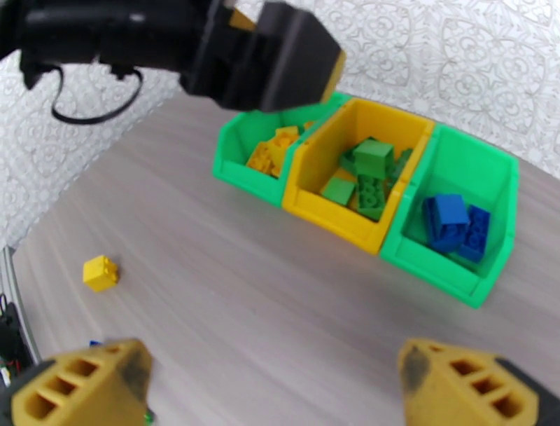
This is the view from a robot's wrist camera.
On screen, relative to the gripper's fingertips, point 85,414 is lower.
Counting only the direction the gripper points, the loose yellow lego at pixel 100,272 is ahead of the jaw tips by 192 millimeters.
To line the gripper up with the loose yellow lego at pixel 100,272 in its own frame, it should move 230 millimeters to the left and 126 millimeters down.
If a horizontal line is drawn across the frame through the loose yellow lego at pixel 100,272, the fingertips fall below it.
